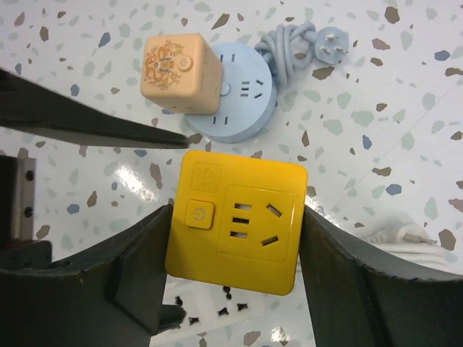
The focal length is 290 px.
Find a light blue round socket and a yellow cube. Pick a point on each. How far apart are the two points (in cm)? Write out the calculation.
Light blue round socket: pixel (248, 101), depth ≈ 28.4 cm
Yellow cube: pixel (236, 220), depth ≈ 12.8 cm
Offset in the image plane ≈ 9.6 cm
Depth offset = 28.4 - 12.8 = 15.6 cm
Straight-line distance = sqrt(offset in the image plane^2 + depth offset^2) = sqrt(9.6^2 + 15.6^2) = 18.3 cm
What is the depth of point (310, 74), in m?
0.32
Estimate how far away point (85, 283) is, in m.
0.06
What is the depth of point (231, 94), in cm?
29.0
